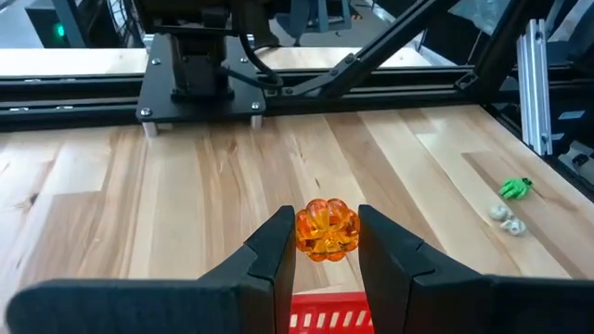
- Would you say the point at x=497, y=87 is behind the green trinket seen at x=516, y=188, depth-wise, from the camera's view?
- yes
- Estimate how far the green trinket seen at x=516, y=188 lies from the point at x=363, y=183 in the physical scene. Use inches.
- 5.8 inches
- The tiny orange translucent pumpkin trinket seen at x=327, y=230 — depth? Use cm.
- 10.4 centimeters
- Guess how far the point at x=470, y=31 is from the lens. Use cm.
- 222.3 centimeters
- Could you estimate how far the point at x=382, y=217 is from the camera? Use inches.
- 3.7 inches
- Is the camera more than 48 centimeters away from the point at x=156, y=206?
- no
